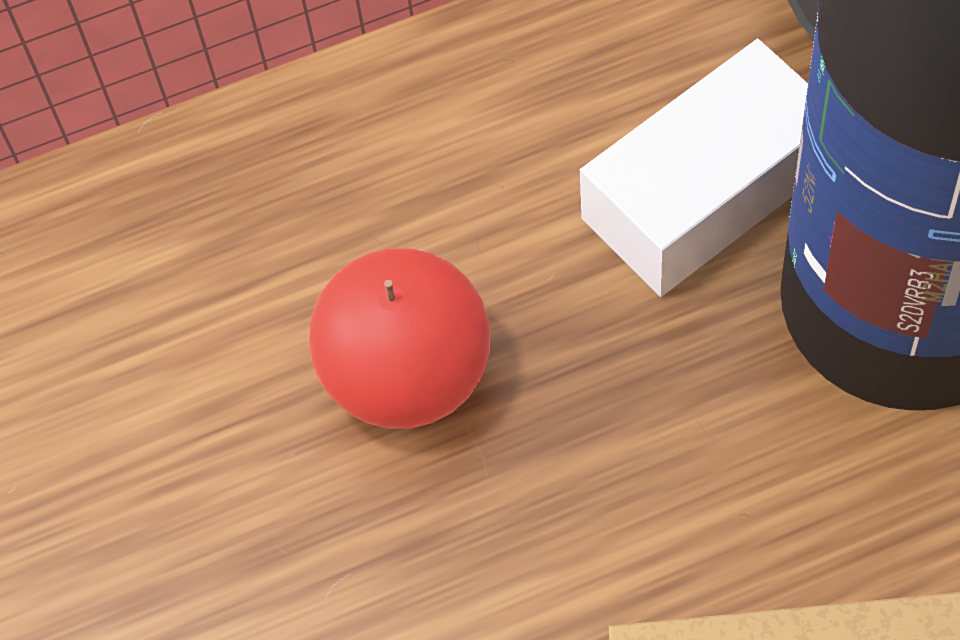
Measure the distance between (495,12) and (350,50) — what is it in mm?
56

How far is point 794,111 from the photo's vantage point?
706 mm

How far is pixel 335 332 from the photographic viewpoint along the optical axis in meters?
0.66

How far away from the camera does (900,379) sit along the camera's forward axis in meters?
0.67

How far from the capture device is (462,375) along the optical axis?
2.179ft

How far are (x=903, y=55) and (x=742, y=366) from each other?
0.20 meters

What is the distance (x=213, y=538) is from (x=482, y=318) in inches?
4.54

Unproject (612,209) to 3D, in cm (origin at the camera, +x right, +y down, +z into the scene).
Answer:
(4.5, -3.7, 69.9)

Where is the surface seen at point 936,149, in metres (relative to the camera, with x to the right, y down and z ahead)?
(0.122, -0.045, 0.550)

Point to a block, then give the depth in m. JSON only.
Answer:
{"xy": [699, 169], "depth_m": 0.697}

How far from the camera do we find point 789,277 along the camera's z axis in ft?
2.24

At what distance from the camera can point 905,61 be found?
526 millimetres

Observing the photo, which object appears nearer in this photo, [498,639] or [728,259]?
[498,639]

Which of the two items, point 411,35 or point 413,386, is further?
point 411,35

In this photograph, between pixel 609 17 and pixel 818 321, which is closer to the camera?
pixel 818 321

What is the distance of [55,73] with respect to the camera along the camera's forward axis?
3.916 ft

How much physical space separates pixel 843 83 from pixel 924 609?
173 mm

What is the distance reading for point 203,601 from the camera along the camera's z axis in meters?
0.67
